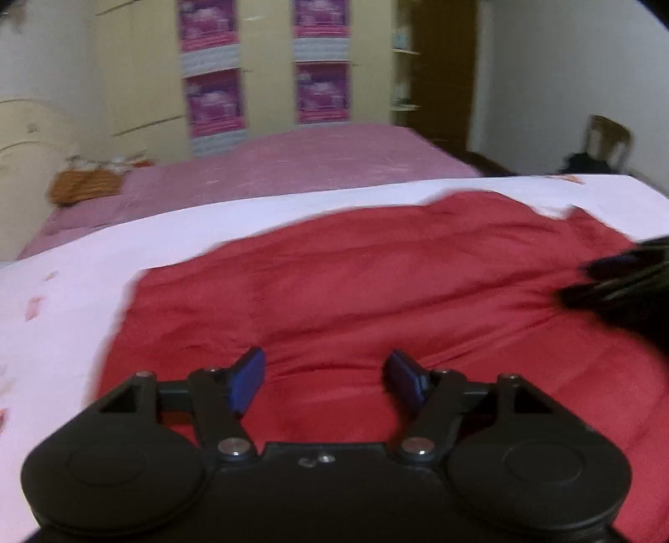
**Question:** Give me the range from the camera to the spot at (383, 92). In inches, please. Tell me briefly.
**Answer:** Maybe 75.5 in.

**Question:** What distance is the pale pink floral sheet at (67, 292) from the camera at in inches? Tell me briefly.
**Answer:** Depth: 8.3 in.

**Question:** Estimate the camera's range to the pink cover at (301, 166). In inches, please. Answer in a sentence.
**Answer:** It's roughly 45.8 in from the lens.

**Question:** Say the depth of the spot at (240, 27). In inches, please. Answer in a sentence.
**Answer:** The spot at (240, 27) sits about 55.0 in away.

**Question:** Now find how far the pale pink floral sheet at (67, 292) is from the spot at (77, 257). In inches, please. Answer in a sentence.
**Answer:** I get 2.1 in.

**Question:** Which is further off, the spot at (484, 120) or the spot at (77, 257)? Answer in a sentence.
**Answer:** My answer is the spot at (484, 120).

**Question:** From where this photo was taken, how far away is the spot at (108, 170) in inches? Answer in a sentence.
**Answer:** Its depth is about 45.2 in.

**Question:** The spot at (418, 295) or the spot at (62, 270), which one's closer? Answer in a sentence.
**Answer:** The spot at (418, 295) is closer.

